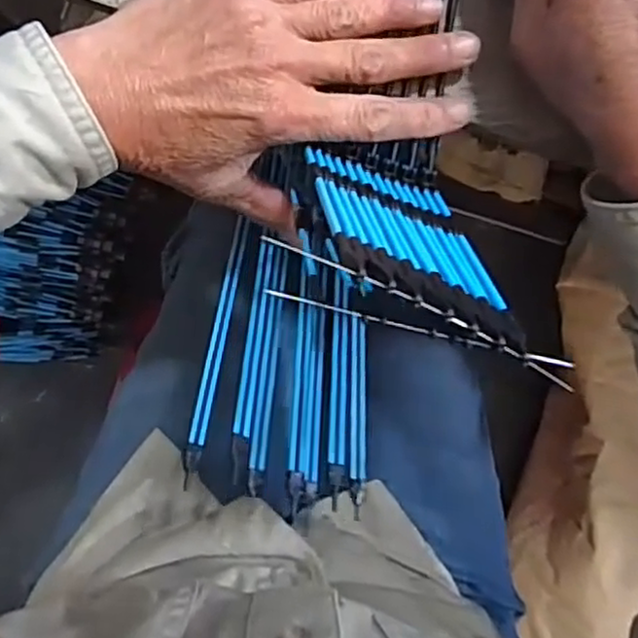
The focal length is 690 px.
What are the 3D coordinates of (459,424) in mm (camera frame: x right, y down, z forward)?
(99, 67, 536)

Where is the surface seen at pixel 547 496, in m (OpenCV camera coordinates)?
(0.317, 0.230, 1.078)

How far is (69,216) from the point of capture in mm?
723

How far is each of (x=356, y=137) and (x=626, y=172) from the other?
0.103m

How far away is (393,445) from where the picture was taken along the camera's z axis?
0.532 m

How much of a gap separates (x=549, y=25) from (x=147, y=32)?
150 mm

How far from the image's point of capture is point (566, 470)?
1065mm

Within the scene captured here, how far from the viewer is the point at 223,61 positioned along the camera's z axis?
0.239 metres

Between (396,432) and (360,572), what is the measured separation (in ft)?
0.353

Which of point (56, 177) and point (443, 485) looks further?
point (443, 485)

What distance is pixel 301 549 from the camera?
42.6 centimetres

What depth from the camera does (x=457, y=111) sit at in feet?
0.906

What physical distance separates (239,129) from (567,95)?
127mm

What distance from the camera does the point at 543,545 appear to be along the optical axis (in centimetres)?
106.9

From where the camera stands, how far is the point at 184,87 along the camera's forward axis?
23.9 cm

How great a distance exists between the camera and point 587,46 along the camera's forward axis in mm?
237

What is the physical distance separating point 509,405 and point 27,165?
0.979 m

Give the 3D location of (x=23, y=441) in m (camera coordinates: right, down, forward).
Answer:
(-0.429, 0.162, 1.025)

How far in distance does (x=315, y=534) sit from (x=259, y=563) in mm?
45
